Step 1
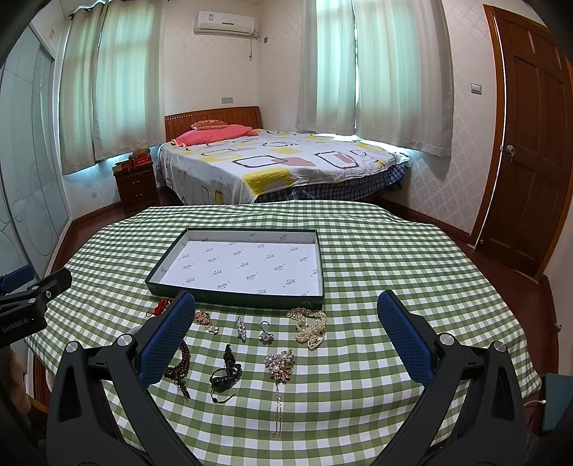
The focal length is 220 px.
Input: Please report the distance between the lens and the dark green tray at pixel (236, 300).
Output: Depth: 344 millimetres.
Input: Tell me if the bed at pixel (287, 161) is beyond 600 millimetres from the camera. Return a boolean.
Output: true
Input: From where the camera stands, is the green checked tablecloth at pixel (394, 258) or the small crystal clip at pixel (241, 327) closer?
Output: The small crystal clip.
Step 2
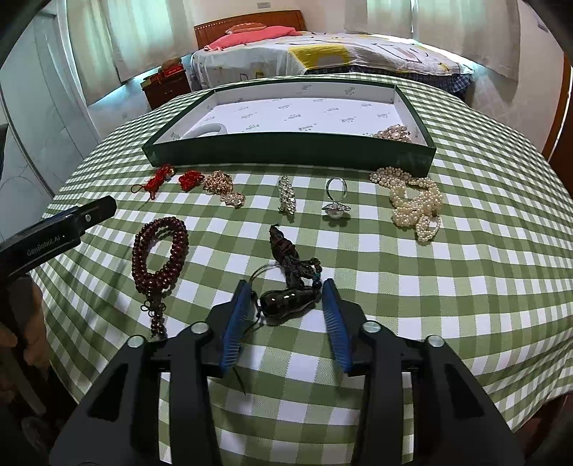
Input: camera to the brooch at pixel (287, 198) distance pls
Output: Close to 169 millimetres.
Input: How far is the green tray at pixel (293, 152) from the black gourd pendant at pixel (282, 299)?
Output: I get 136 millimetres.
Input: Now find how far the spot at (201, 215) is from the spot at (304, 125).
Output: It comes to 171 millimetres.
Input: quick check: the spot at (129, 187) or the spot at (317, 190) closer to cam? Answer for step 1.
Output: The spot at (317, 190), I think.
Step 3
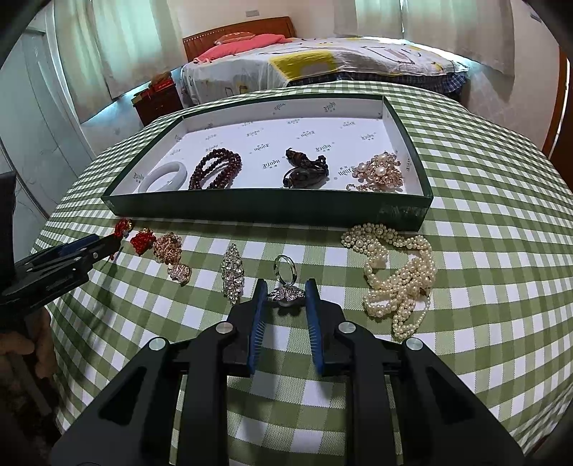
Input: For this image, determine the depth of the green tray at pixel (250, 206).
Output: 155 millimetres from the camera.
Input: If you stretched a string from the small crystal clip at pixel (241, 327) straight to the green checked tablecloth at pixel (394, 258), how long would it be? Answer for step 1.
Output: Around 361 millimetres, point to point.
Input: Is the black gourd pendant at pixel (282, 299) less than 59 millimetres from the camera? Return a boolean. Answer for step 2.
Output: false
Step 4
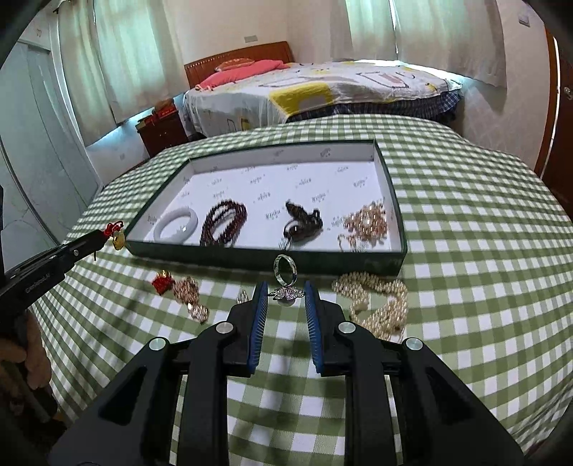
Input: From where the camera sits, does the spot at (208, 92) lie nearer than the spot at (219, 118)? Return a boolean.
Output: false
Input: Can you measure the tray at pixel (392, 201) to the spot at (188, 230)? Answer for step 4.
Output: Close to 237 millimetres.
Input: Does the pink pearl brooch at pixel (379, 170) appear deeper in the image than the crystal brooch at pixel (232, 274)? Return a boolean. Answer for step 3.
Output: true
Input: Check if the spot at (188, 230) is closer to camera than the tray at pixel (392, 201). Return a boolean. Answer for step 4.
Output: false
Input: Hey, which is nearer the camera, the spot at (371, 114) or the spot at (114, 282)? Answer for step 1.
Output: That would be the spot at (114, 282).
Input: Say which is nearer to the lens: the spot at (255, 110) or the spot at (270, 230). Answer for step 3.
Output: The spot at (270, 230) is closer.
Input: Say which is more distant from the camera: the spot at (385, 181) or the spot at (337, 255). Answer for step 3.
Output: The spot at (385, 181), by depth.
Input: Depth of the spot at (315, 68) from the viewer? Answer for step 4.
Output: It's about 1227 millimetres away.
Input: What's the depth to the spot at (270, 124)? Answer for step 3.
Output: Roughly 286 millimetres.
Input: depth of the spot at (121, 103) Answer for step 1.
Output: Approximately 1615 millimetres.
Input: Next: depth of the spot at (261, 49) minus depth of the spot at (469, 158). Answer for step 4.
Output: Approximately 1735 millimetres.
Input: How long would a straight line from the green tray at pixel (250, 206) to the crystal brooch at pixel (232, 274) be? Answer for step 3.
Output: Somewhere around 50 millimetres.
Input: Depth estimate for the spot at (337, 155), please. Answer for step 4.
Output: The camera is 315 millimetres from the spot at (337, 155).
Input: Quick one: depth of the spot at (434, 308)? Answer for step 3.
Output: 106 millimetres or so.
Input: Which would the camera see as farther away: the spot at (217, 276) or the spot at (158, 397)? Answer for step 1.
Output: The spot at (217, 276), by depth.
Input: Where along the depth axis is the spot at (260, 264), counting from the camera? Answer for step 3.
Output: Depth: 147 millimetres.
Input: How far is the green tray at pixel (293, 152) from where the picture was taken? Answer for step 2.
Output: The camera is 195 millimetres from the green tray at pixel (293, 152).
